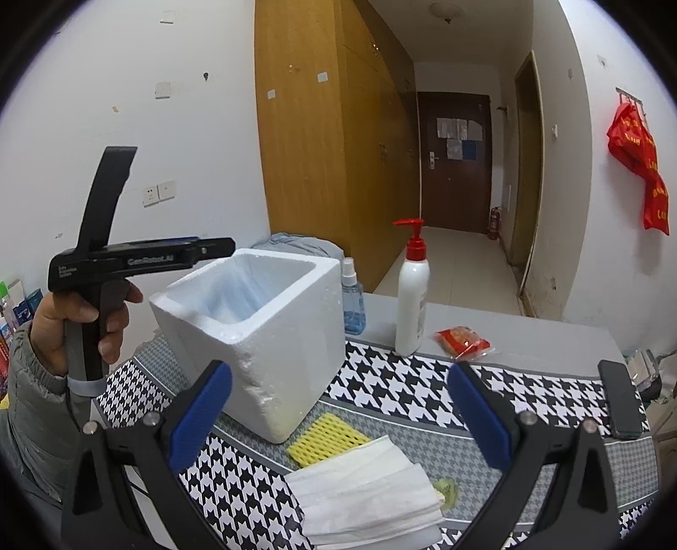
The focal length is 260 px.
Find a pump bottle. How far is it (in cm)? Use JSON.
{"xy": [413, 292], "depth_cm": 32.6}
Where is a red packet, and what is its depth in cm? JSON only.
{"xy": [463, 339], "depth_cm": 35.9}
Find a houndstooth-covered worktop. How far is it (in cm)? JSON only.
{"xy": [423, 394], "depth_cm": 30.8}
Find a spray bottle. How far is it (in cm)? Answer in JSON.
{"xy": [351, 296], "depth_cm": 40.8}
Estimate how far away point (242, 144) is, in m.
1.299
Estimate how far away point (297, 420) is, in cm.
27.0
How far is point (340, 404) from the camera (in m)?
0.308
